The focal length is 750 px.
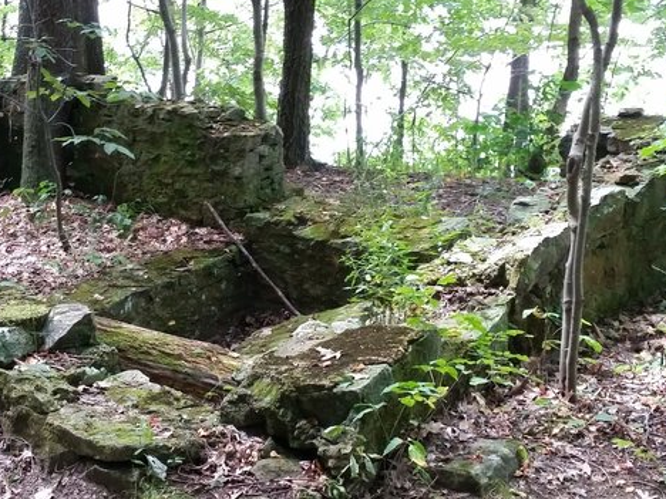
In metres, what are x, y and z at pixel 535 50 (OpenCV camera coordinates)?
(3.09, -3.07, 11.99)

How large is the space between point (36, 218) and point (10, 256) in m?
0.95

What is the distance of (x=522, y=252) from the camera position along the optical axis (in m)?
5.99

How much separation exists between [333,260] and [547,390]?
2.78 meters

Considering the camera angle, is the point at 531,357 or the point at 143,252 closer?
the point at 531,357

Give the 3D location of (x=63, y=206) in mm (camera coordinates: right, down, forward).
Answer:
(-3110, -493, 8420)

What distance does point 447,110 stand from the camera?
13.4 metres

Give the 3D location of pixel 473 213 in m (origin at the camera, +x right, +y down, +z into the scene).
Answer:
(1.45, -0.38, 8.11)

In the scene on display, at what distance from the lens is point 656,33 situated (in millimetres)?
13884

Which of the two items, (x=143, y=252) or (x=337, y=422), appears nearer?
(x=337, y=422)

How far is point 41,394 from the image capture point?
457 centimetres

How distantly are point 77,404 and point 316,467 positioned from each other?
160 centimetres

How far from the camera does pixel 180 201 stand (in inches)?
333

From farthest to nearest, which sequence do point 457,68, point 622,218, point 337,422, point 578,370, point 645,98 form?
point 645,98 > point 457,68 > point 622,218 > point 578,370 > point 337,422

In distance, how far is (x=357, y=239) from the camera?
6640mm

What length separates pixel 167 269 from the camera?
730cm

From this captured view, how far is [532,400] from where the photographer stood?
5140 mm

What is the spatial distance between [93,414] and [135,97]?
509 cm

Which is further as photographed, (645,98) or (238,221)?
(645,98)

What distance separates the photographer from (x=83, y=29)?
288 inches

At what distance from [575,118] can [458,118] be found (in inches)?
73.5

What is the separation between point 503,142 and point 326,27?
736cm

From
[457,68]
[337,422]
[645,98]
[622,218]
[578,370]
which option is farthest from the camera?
[645,98]
